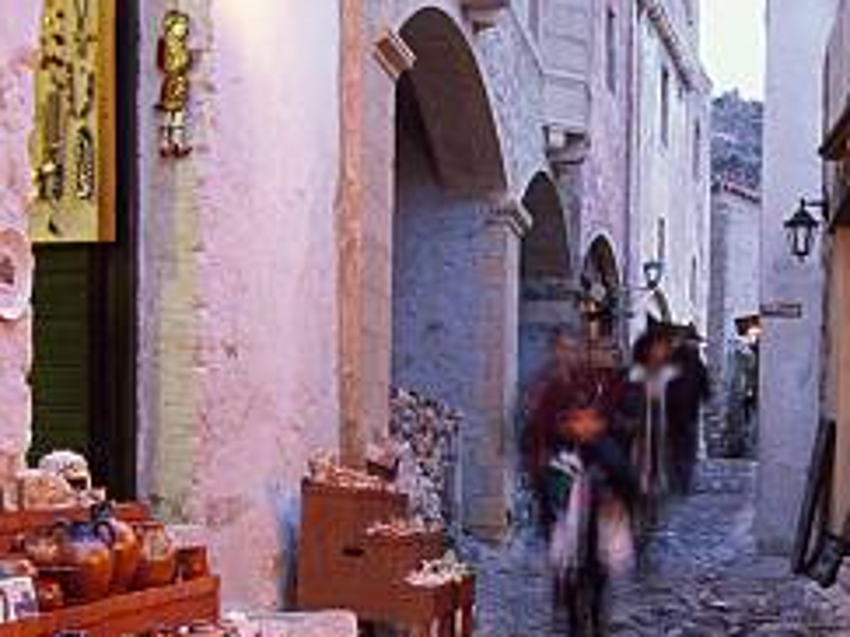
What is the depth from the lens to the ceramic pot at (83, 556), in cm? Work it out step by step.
Edges: (86, 521), (86, 603)
Real size across the view ≈ 19.1 cm
Size in pixels = 603 − 521 = 82 px
Focal length ≈ 1300 px
Depth = focal length × real size ÷ size in pixels = 1300 × 19.1 ÷ 82 = 302.8 cm
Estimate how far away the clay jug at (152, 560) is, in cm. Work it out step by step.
Edges: (155, 522), (154, 589)
Real size across the view ≈ 17.4 cm
Size in pixels = √((155 − 154)² + (589 − 522)²) = 67 px
Depth = focal length × real size ÷ size in pixels = 1300 × 17.4 ÷ 67 = 337.6 cm
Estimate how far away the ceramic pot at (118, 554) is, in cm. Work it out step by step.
Edges: (110, 506), (129, 587)
Real size across the view ≈ 20.4 cm
Size in pixels = √((129 − 110)² + (587 − 506)²) = 83 px
Depth = focal length × real size ÷ size in pixels = 1300 × 20.4 ÷ 83 = 319.5 cm
